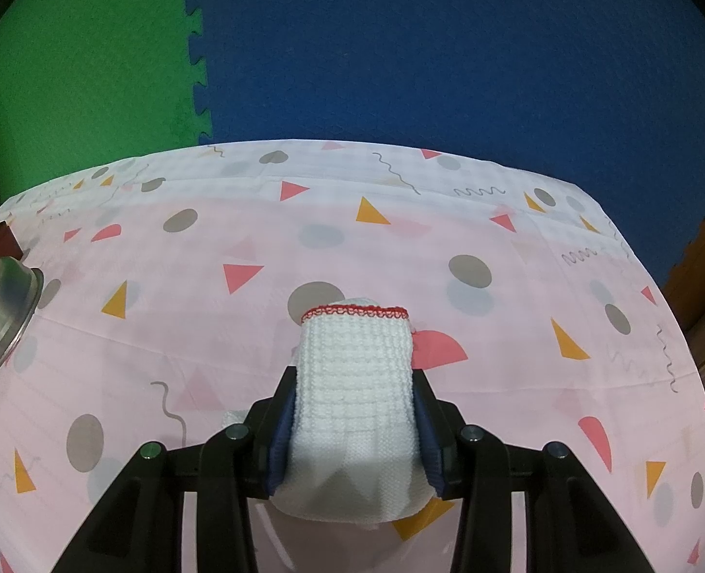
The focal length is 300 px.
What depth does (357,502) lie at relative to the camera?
0.076 m

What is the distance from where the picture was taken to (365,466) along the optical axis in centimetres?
8.0

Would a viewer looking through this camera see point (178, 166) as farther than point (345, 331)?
Yes

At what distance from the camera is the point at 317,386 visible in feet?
0.311

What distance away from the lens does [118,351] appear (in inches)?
4.95

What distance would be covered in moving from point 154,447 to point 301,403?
50mm

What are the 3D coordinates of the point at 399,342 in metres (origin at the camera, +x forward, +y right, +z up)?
(0.110, 0.018, -0.021)

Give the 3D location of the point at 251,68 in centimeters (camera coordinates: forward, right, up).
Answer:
(26.7, -11.8, 25.8)

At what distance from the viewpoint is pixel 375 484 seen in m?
0.077

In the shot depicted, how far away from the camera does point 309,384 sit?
0.316ft

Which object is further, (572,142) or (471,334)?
(572,142)

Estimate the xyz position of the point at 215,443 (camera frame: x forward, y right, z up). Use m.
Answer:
(0.066, -0.037, -0.042)

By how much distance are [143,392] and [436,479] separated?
5.27 inches

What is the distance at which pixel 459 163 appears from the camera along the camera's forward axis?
30.7 centimetres

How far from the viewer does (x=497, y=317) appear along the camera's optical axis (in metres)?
0.161

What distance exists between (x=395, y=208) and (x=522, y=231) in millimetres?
117

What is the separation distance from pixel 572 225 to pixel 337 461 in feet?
1.058

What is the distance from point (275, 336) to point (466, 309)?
10.6 centimetres

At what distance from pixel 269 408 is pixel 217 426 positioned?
46 millimetres

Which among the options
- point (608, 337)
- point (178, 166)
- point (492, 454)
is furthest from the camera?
point (178, 166)

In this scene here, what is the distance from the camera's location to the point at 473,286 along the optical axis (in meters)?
0.177

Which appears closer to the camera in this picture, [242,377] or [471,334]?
[242,377]

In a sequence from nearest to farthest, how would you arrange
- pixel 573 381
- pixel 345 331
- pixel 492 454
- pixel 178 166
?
1. pixel 492 454
2. pixel 345 331
3. pixel 573 381
4. pixel 178 166
